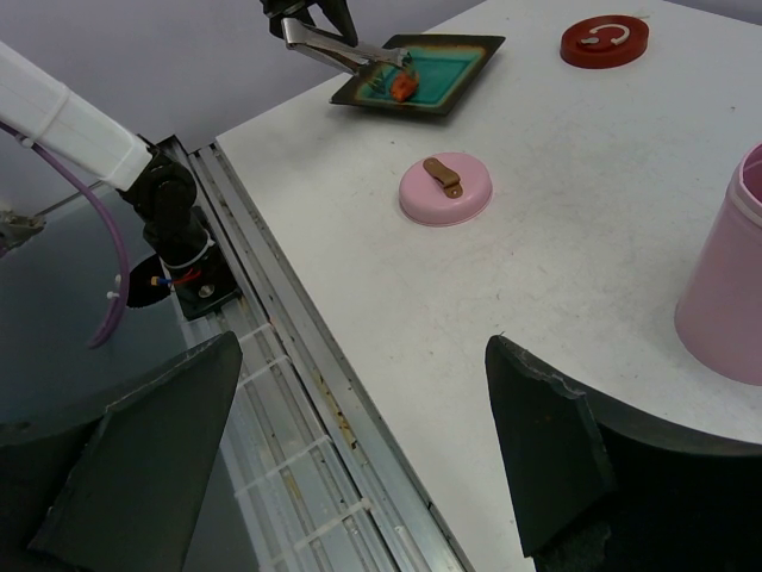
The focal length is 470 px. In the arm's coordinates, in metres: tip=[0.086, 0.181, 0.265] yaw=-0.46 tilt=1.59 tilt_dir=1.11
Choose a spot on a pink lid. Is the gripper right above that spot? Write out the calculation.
Pink lid: pixel (424, 201)
Spot straight below the gripper: (452, 535)
Offset right in the picture: about 0.003 m
Offset up in the picture: about 0.335 m
Picture right, in the arm's axes = (cos(yaw), sin(yaw)) = (cos(-0.46), sin(-0.46)) = (0.896, -0.444)
Picture up, in the arm's axes = (-sin(yaw), cos(yaw)) = (0.444, 0.896)
Move = offset right * picture right + offset up * picture up = 0.003 * (0.896, -0.444) + 0.335 * (0.444, 0.896) = (0.151, 0.299) m
Goal = tip + move = (0.086, 0.181) + (0.151, 0.299) = (0.237, 0.480) m
Distance to move = sqrt(0.151^2 + 0.299^2) = 0.335 m
Lined up (within 0.02 m)? 0.335 >= 0.02, so no
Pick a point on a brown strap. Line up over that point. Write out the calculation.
Brown strap: pixel (448, 179)
Spot straight below the gripper: (452, 535)
Offset right in the picture: about 0.033 m
Offset up in the picture: about 0.356 m
Picture right, in the arm's axes = (cos(yaw), sin(yaw)) = (cos(-0.46), sin(-0.46)) = (0.896, -0.444)
Picture up, in the arm's axes = (-sin(yaw), cos(yaw)) = (0.444, 0.896)
Move = offset right * picture right + offset up * picture up = 0.033 * (0.896, -0.444) + 0.356 * (0.444, 0.896) = (0.188, 0.304) m
Goal = tip + move = (0.086, 0.181) + (0.188, 0.304) = (0.274, 0.485) m
Distance to move = sqrt(0.188^2 + 0.304^2) = 0.357 m
Lined up before moving (within 0.02 m)? 0.357 >= 0.02, so no
